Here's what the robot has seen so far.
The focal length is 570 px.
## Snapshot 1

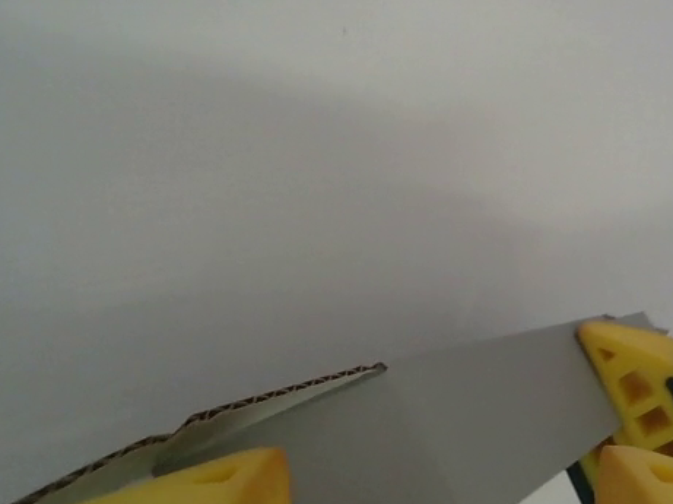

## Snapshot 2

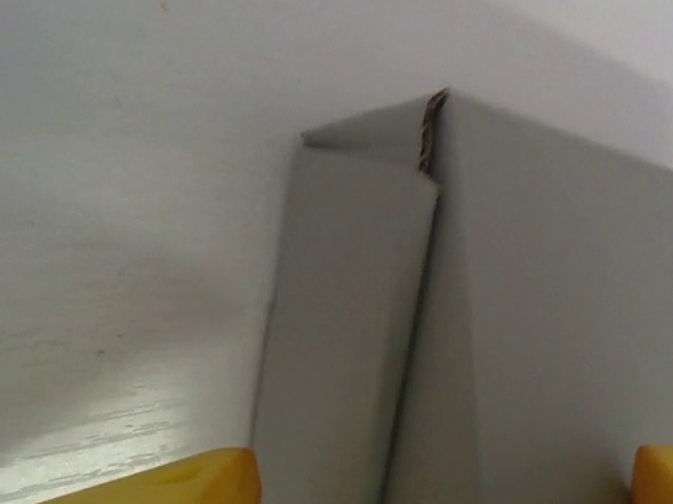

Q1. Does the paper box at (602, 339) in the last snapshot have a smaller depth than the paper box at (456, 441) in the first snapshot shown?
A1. yes

